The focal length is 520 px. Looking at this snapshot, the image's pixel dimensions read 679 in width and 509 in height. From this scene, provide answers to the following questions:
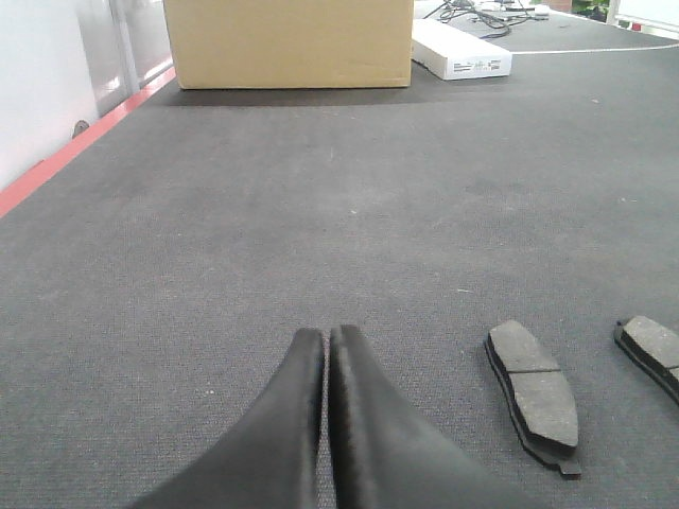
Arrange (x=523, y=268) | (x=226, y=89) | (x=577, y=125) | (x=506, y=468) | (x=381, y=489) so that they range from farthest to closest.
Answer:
(x=226, y=89) > (x=577, y=125) > (x=523, y=268) > (x=506, y=468) > (x=381, y=489)

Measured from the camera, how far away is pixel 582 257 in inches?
18.06

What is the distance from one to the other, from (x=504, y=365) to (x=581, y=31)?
5.338 feet

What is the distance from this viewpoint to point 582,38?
1.505m

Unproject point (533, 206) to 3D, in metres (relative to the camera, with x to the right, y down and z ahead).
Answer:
(0.211, -0.027, 0.548)

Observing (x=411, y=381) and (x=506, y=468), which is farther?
(x=411, y=381)

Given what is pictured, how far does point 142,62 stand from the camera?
115.1cm

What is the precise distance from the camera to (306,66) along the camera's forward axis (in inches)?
40.22

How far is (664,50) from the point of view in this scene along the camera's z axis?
1.298 meters

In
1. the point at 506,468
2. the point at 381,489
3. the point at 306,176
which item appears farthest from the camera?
the point at 306,176

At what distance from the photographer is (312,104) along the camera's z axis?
94.7cm

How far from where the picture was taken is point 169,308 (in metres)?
0.411

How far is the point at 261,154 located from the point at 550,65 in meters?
0.804

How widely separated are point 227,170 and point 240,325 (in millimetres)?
321

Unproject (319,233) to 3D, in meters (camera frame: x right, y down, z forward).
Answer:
(-0.010, 0.002, 0.509)

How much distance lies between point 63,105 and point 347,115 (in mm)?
452

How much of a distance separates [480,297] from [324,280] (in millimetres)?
126

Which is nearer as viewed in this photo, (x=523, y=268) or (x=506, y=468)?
(x=506, y=468)

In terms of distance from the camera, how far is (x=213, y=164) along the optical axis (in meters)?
0.688

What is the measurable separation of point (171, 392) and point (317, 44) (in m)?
0.814

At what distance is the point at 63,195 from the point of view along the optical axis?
0.613m

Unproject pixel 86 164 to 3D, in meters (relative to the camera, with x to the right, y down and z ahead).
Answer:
(-0.324, -0.090, 0.699)

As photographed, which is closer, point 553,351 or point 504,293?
point 553,351
